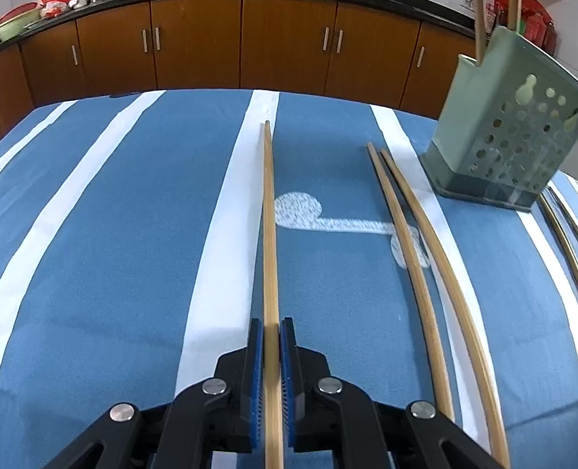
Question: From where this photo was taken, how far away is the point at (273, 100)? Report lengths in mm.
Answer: ~294 mm

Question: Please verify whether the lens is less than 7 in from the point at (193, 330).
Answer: yep

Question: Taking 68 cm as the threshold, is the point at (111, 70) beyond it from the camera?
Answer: yep

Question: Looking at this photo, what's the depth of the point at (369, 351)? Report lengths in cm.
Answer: ~12.8 cm

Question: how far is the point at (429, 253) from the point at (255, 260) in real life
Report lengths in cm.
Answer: ~10.8 cm

